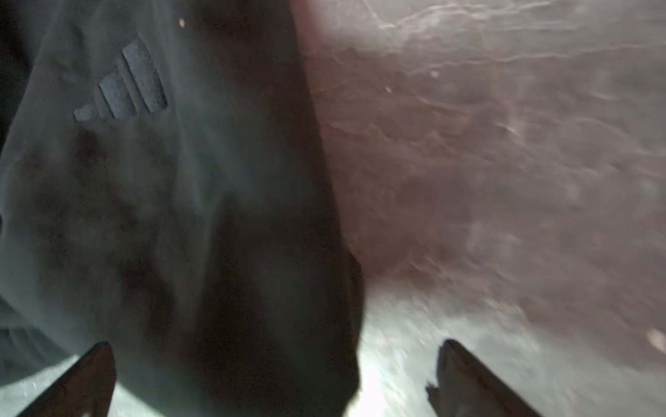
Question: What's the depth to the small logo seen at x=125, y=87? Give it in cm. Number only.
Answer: 13.8

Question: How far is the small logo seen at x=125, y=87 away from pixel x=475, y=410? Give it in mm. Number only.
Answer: 162

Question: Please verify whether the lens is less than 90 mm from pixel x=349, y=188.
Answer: No.

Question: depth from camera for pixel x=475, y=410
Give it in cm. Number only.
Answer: 8.9

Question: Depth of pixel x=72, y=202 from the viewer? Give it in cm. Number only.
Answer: 12.8

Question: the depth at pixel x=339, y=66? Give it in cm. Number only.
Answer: 15.0

